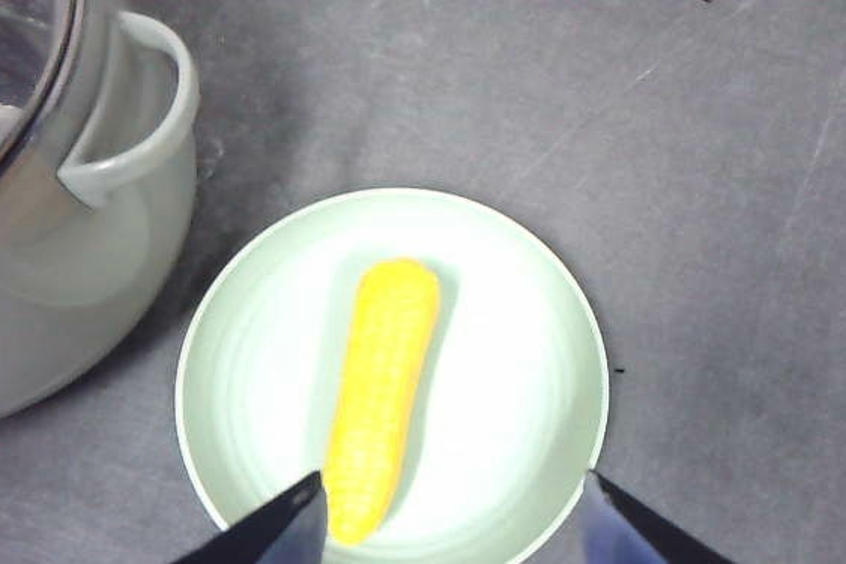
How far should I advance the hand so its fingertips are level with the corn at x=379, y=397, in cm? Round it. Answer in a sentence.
Along the gripper's pointing direction, the corn at x=379, y=397 lies ahead of the fingertips by 15 centimetres.
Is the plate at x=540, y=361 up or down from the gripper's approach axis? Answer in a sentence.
To aim directly at the plate at x=540, y=361, the end effector must shift, in its own frame, down.
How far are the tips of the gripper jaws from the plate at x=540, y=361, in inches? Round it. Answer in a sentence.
The plate at x=540, y=361 sits 8 inches from the gripper's fingertips.
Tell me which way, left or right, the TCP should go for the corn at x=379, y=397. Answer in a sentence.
To center on the corn at x=379, y=397, the arm must translate left.
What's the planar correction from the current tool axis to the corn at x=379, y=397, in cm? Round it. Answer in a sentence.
To line the gripper up with the corn at x=379, y=397 in its own frame, it should move 3 centimetres left and 5 centimetres down.
